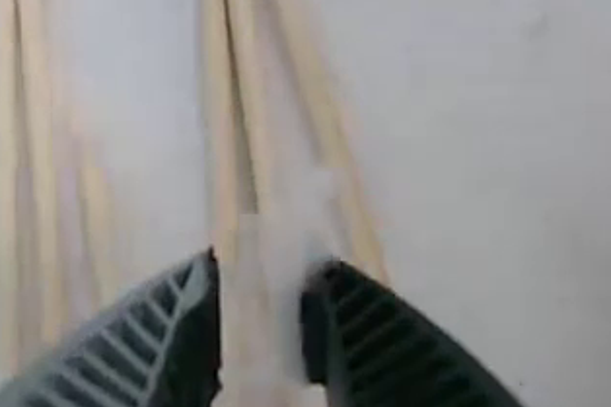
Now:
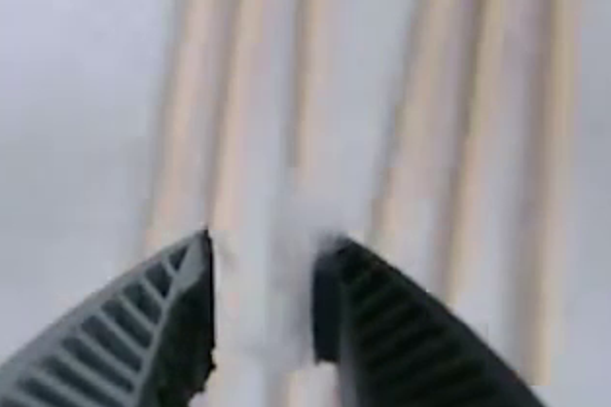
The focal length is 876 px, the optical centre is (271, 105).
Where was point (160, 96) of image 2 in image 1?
out of view
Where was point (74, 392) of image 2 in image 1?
on the gripper
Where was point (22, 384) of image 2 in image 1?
on the gripper
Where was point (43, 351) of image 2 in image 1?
on the gripper
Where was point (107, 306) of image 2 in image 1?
on the gripper
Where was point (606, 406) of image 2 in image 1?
out of view
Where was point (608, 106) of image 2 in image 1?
hidden
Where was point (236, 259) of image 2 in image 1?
out of view
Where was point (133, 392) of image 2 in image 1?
on the gripper
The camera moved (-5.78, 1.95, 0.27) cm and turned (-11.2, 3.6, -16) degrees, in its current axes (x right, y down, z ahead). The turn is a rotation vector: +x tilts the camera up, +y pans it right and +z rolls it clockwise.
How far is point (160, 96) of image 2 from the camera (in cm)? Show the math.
In image 1: out of view, so can't triangulate
Estimated depth ≈ 18.4 cm
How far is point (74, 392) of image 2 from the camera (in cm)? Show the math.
In image 1: it moves with the camera, so can't triangulate
Estimated depth ≈ 9.6 cm
